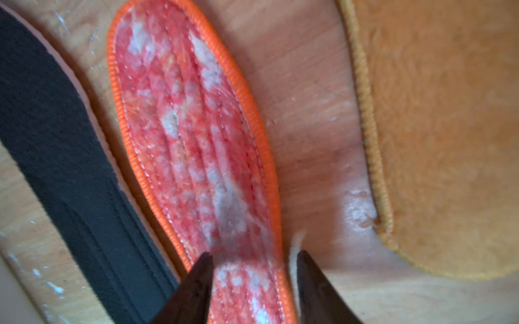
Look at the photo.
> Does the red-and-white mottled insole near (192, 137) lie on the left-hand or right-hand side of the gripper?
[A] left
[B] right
[A] left
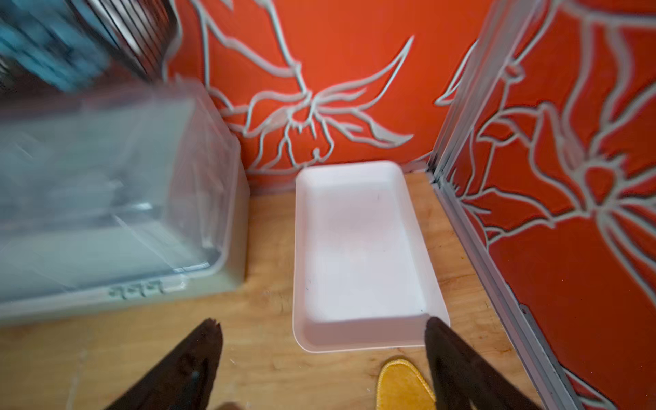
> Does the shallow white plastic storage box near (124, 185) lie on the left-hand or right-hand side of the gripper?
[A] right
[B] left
[B] left
